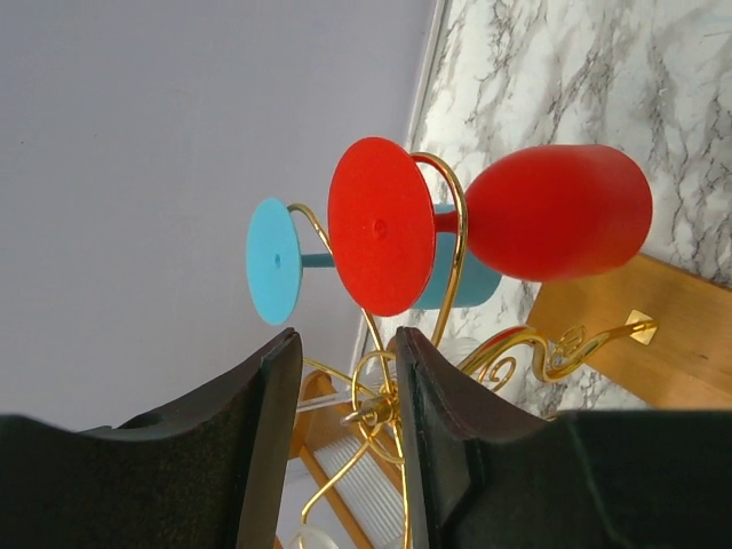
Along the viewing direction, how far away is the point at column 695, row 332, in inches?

roughly 14.7 inches

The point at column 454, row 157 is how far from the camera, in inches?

roughly 23.8 inches

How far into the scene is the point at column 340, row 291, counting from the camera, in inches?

roughly 29.2 inches

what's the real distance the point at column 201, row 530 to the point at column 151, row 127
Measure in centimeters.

roughly 52.0 centimeters

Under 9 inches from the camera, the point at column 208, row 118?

no

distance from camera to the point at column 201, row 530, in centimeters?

roughly 6.7 centimeters

